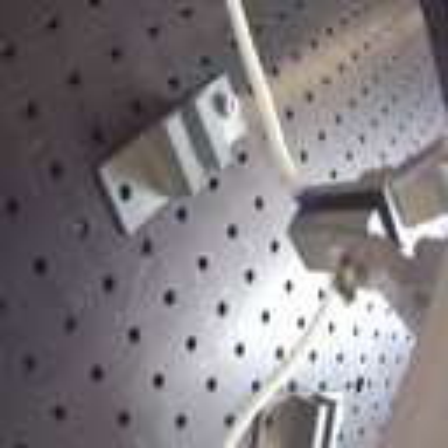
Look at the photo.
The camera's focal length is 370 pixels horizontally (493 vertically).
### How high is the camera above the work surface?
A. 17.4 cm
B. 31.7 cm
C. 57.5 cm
A

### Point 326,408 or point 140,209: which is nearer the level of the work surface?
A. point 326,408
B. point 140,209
B

